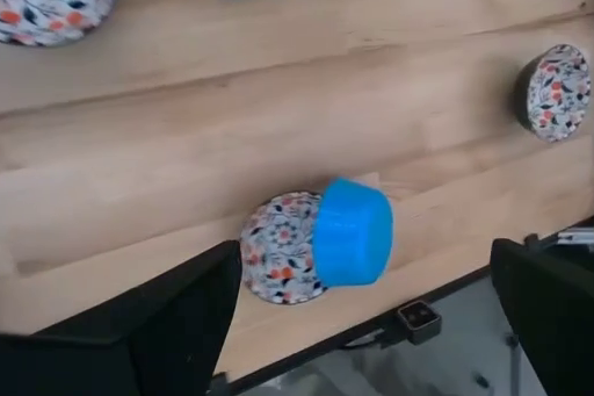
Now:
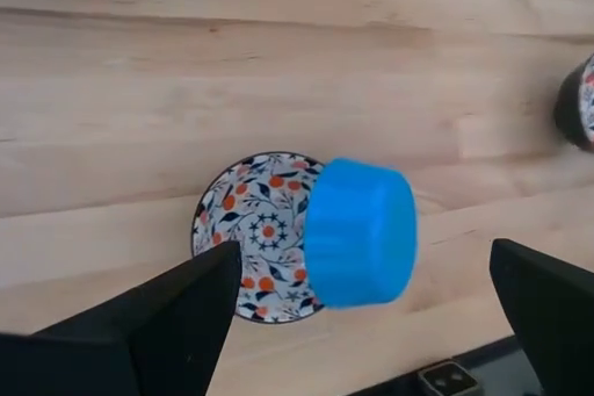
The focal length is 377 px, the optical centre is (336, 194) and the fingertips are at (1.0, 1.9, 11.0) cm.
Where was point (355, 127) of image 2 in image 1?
[342, 141]
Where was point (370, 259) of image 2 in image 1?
[358, 256]
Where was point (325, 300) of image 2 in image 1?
[328, 283]
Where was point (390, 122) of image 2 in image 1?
[370, 132]
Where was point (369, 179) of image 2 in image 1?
[357, 199]
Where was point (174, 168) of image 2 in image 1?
[210, 199]
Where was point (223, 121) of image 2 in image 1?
[240, 156]
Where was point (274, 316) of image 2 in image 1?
[296, 298]
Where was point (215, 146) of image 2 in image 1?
[237, 179]
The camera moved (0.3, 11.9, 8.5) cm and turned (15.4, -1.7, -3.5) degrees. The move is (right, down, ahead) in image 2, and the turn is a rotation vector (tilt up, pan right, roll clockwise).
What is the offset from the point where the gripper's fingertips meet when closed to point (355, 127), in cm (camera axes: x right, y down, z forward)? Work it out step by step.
Match in image 1: (342, 141)
Lens distortion: small
Corrected for the turn = (342, 141) rotated by (-15.4, 1.7, 3.5) degrees = (353, 244)
Parallax in y = 244 − 127 = 117 px
Pixels from centre = 244 − 194 = 50 px
Depth = (focal length × move down − pixels from centre × move ahead) ÷ parallax = (377 × 11.9 − 50 × 8.5) ÷ 117 = (4486.3 − 425) ÷ 117 = 4061.3 ÷ 117 = 34.7 cm
Right of the camera = (x − centre x) × depth ÷ focal length = (355 − 336) × 34.7 ÷ 377 = 1.7 cm
Down from the camera = (y − centre y) × depth ÷ focal length = (127 − 194) × 34.7 ÷ 377 = -6.2 cm
Offset = (right, down, depth) − fingertips = (1.7, -6.2, 34.7) − (1.0, 1.9, 11.0) = (0.7, -8.1, 23.7) cm
Would the fingertips close on that exact spot? no
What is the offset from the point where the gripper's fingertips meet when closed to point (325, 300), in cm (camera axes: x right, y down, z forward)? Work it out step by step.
Match in image 1: (328, 283)
Lens distortion: small
Corrected for the turn = (328, 283) rotated by (-15.4, 1.7, 3.5) degrees = (330, 400)
Parallax in y = 400 − 300 = 100 px
Pixels from centre = 400 − 194 = 206 px
Depth = (focal length × move down − pixels from centre × move ahead) ÷ parallax = (377 × 11.9 − 206 × 8.5) ÷ 100 = (4486.3 − 1751) ÷ 100 = 2735.3 ÷ 100 = 27.4 cm
Right of the camera = (x − centre x) × depth ÷ focal length = (325 − 336) × 27.4 ÷ 377 = -0.8 cm
Down from the camera = (y − centre y) × depth ÷ focal length = (300 − 194) × 27.4 ÷ 377 = 7.7 cm
Offset = (right, down, depth) − fingertips = (-0.8, 7.7, 27.4) − (1.0, 1.9, 11.0) = (-1.8, 5.8, 16.4) cm
Would the fingertips close on that exact spot? no
